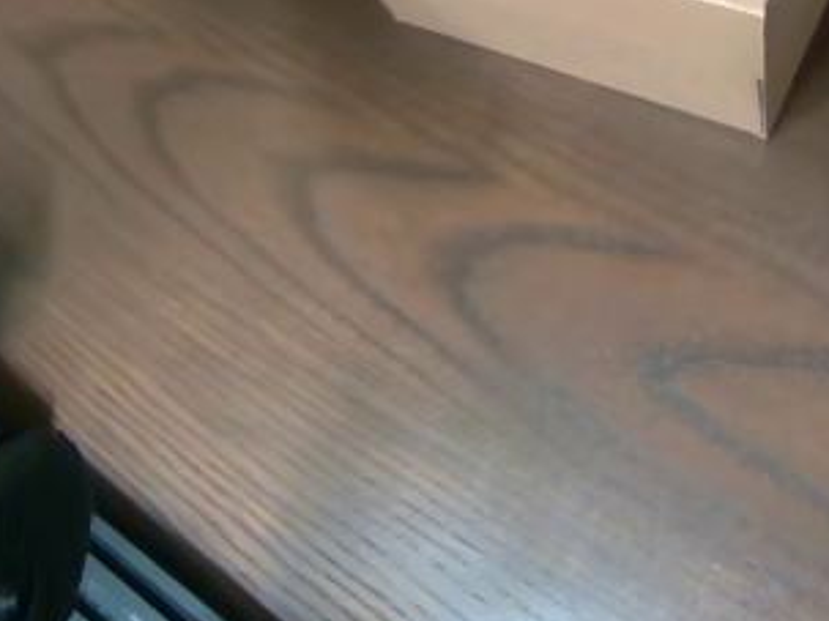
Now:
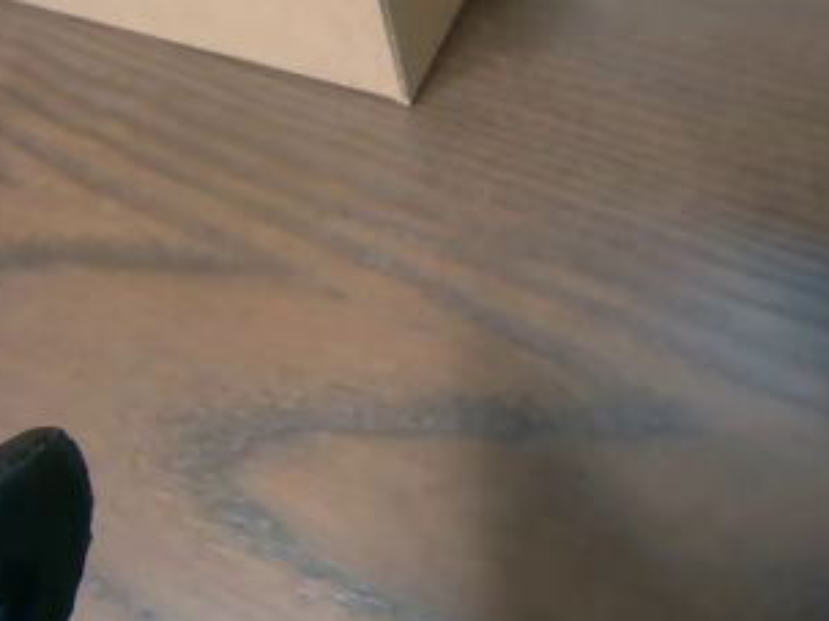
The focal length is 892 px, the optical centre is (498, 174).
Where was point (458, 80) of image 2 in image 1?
[801, 121]
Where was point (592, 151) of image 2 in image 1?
out of view
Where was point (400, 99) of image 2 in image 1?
[760, 135]
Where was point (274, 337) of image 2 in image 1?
[685, 299]
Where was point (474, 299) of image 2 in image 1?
[814, 283]
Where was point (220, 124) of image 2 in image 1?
[635, 148]
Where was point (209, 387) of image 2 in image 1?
[647, 326]
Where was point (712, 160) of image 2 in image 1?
out of view
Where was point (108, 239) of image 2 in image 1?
[573, 226]
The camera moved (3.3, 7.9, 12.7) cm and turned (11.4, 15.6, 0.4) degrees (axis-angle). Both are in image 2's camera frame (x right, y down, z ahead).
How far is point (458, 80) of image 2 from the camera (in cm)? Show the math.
Same point in image 1: (801, 121)
Lens distortion: small
Without the rotation = (801, 121) rotated by (-11.4, -15.6, -0.4) degrees = (548, 297)
Shift in y = 297 - 80 = 217 px
Pixels from centre = 297 - 174 = 123 px
Depth = (focal length × move down - pixels from centre × move ahead) / shift = (892 × 7.9 - 123 × 12.7) / 217 = (7046.8 - 1562.1) / 217 = 5484.7 / 217 = 25.3 cm
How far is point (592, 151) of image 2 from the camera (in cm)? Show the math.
Same point in image 1: out of view, so can't triangulate
Depth by eye ≈ 23.8 cm
